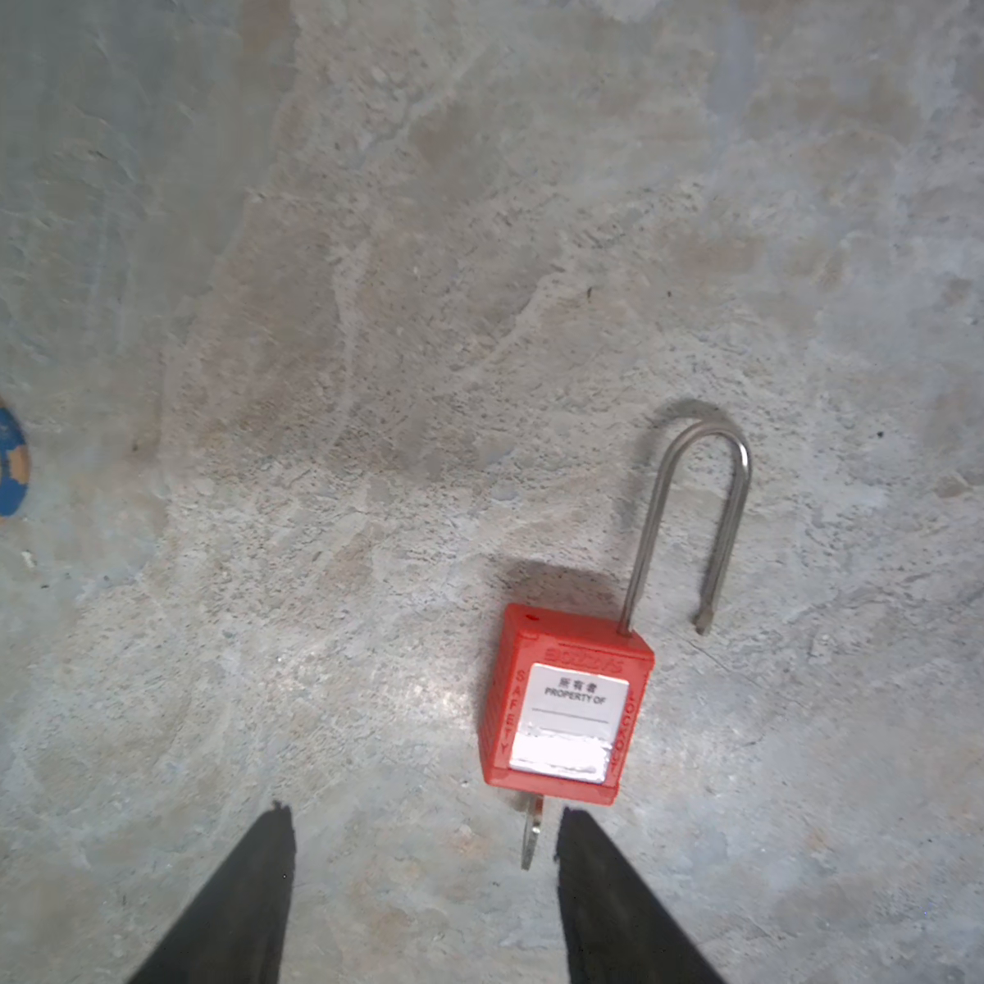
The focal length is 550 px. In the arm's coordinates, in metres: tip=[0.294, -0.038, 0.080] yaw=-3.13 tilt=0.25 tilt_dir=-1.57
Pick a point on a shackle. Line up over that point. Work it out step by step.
Shackle: at (712, 428)
Spot straight below the gripper: (418, 644)
Gap right in the image ≈ 0.082 m
Gap up in the image ≈ 0.062 m
Image right, in the arm's axes = (cos(yaw), sin(yaw)) = (cos(-3.13), sin(-3.13)) = (-1.000, -0.012)
Image up, in the arm's axes = (-sin(yaw), cos(yaw)) = (0.012, -1.000)
Move = gap right · image right + gap up · image up = 0.082 · (-1.000, -0.012) + 0.062 · (0.012, -1.000) = (-0.081, -0.063) m
Target = tip + move = (0.294, -0.038) + (-0.081, -0.063) = (0.213, -0.101) m
Distance to move = √((-0.081)² + (-0.063)²) = 0.103 m
Lined up to begin with (within 0.02 m)? 0.103 ≥ 0.02, so no
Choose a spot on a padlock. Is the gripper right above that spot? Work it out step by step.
Padlock: at (576, 664)
Spot straight below the gripper: (418, 644)
Gap right in the image ≈ 0.043 m
Gap up in the image ≈ 0.005 m, ignoring height (the point only appears below the landing spot because of the viewpoint)
Image right, in the arm's axes = (cos(yaw), sin(yaw)) = (cos(-3.13), sin(-3.13)) = (-1.000, -0.012)
Image up, in the arm's axes = (-sin(yaw), cos(yaw)) = (0.012, -1.000)
Move = gap right · image right + gap up · image up = 0.043 · (-1.000, -0.012) + 0.005 · (0.012, -1.000) = (-0.043, -0.006) m
Target = tip + move = (0.294, -0.038) + (-0.043, -0.006) = (0.251, -0.044) m
Distance to move = √((-0.043)² + (-0.006)²) = 0.043 m
Lined up (within 0.02 m)? 0.043 ≥ 0.02, so no
